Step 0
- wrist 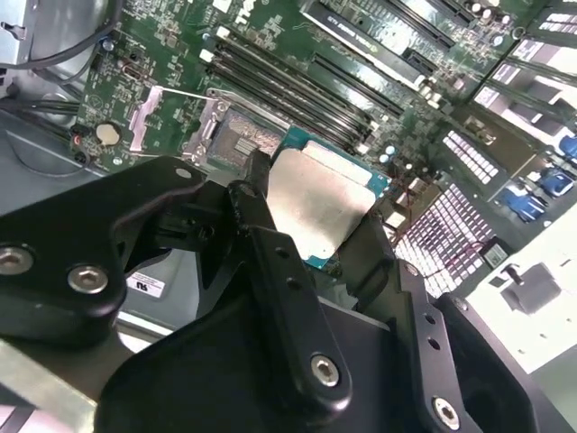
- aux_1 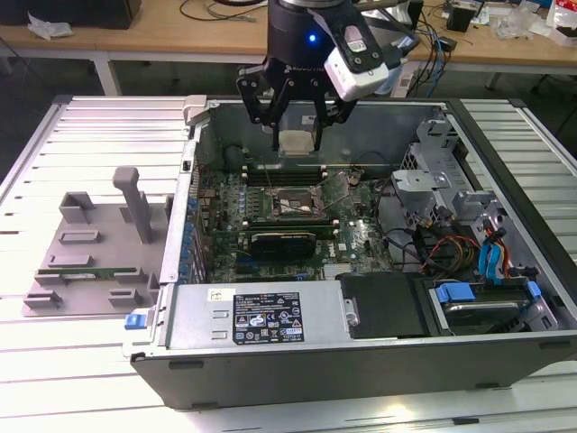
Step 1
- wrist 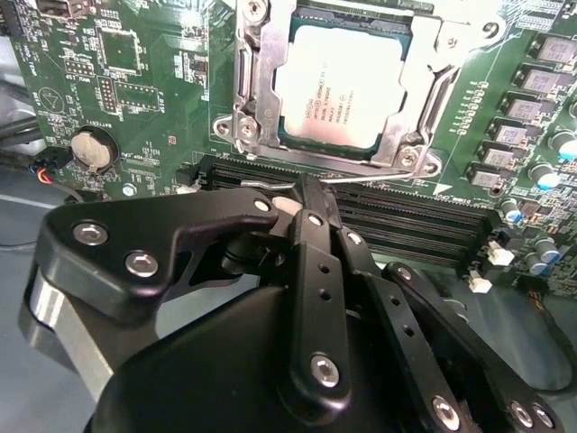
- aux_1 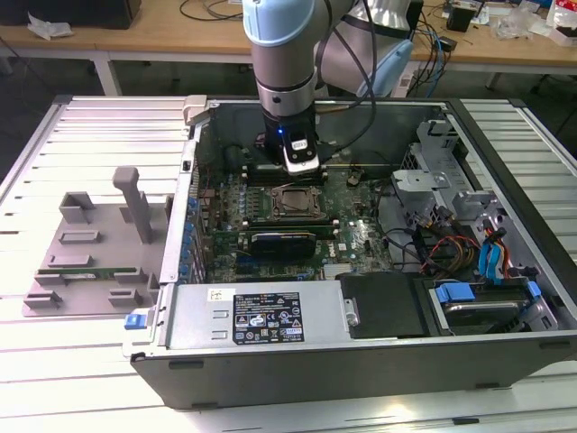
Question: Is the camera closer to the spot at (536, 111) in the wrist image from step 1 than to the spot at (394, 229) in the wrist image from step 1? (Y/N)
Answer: Y

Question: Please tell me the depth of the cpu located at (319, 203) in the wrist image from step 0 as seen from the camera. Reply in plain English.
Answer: The distance between the lens and the cpu located at (319, 203) in the wrist image from step 0 is 14.0 centimetres.

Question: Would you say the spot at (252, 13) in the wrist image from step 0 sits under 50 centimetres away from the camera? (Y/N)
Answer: Y

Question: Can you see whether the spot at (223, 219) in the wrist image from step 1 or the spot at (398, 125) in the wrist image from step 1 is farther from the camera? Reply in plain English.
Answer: Comparing the spot at (398, 125) in the wrist image from step 1 and the spot at (223, 219) in the wrist image from step 1, the more distant object is the spot at (398, 125) in the wrist image from step 1.

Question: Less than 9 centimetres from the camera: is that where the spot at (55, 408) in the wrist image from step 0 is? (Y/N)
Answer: Y

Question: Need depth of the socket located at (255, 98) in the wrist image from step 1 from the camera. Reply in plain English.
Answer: The camera is separated from the socket located at (255, 98) in the wrist image from step 1 by 14.7 centimetres.

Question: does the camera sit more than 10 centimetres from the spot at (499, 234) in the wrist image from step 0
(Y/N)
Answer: Y

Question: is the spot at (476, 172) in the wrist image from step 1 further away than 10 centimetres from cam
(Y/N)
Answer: Y

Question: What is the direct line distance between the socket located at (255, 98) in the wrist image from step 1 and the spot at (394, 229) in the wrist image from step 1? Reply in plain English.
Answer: The segment joining the socket located at (255, 98) in the wrist image from step 1 and the spot at (394, 229) in the wrist image from step 1 has a length of 9.4 centimetres.

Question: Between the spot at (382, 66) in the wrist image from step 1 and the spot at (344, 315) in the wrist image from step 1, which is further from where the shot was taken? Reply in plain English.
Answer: Given the spot at (344, 315) in the wrist image from step 1 and the spot at (382, 66) in the wrist image from step 1, the farther one from the lens is the spot at (382, 66) in the wrist image from step 1.

